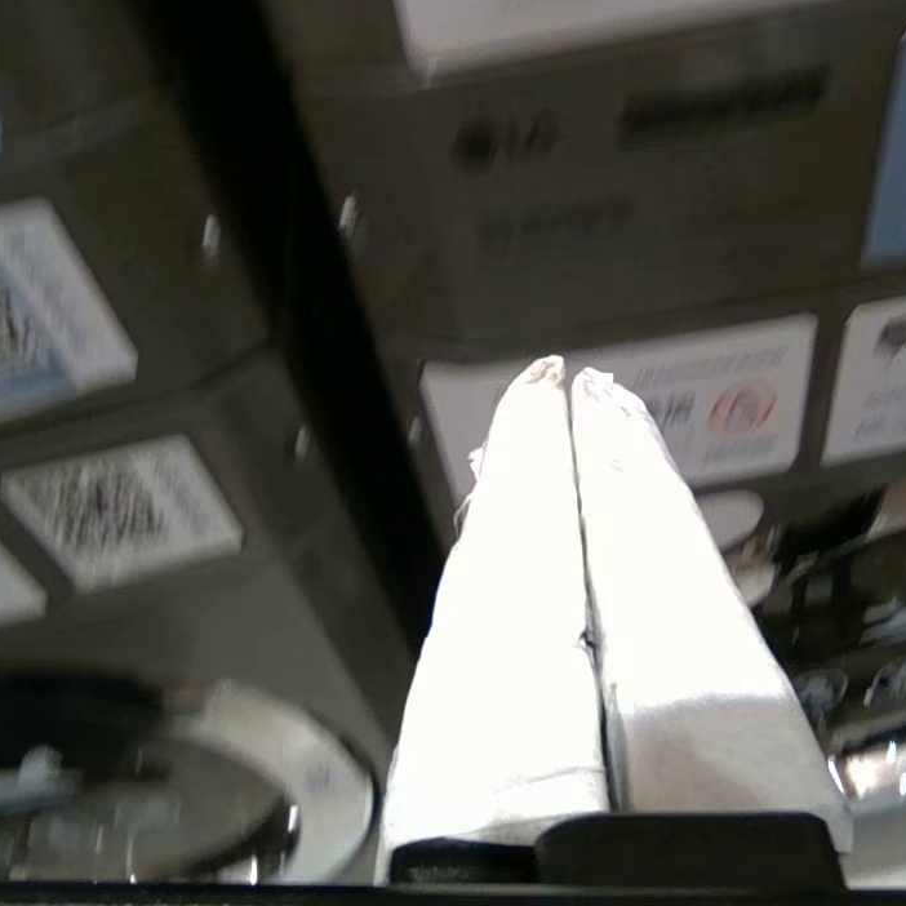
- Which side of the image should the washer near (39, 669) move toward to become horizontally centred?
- Right
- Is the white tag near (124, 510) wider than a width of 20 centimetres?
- No
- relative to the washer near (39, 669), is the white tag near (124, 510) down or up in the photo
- Up
